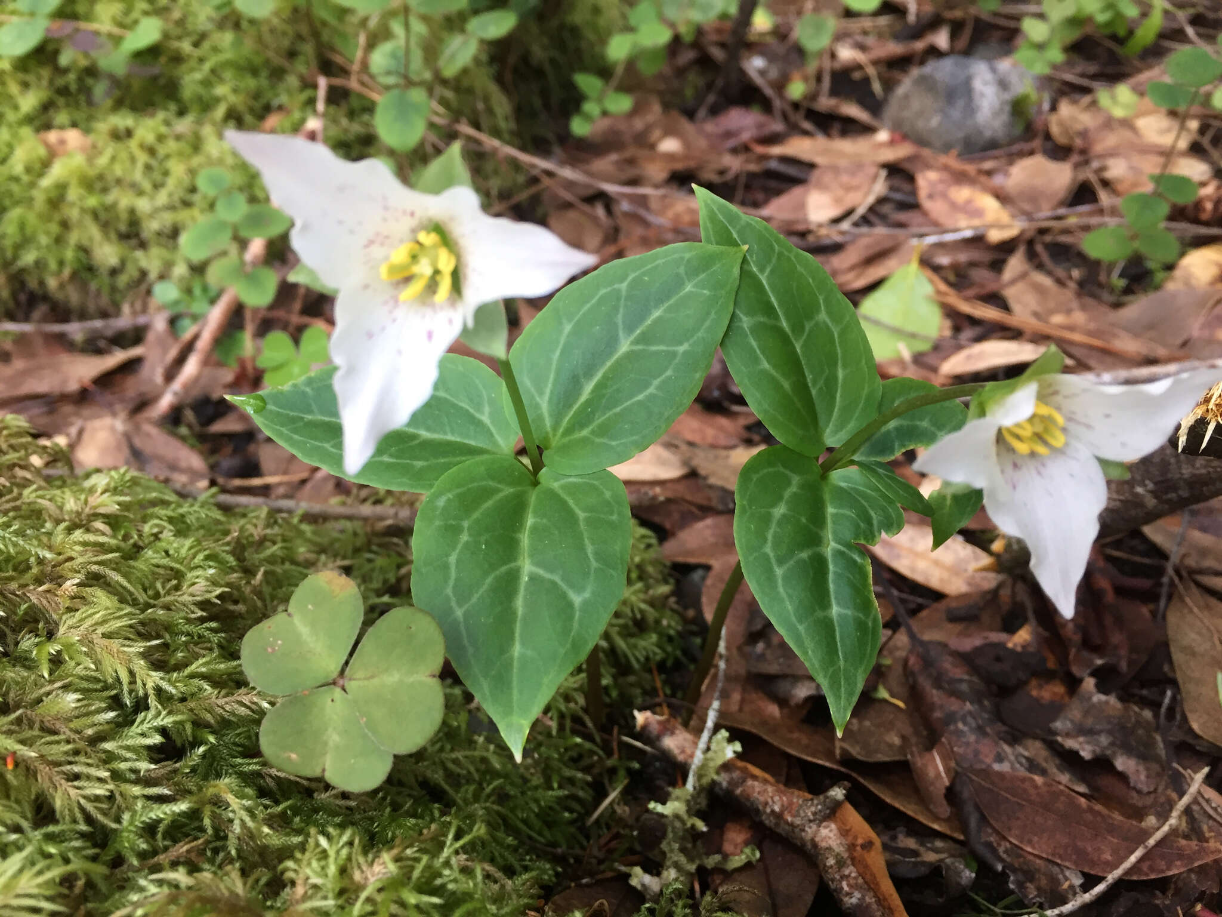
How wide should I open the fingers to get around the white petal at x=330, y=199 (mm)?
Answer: I'd estimate 20 mm.
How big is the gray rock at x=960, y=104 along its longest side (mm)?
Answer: Maybe 73 mm.
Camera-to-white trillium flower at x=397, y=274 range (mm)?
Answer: 170 mm or so.
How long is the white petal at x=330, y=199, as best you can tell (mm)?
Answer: Estimated 37 mm.
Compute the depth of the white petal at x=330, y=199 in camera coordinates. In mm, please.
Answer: That's 163 mm.
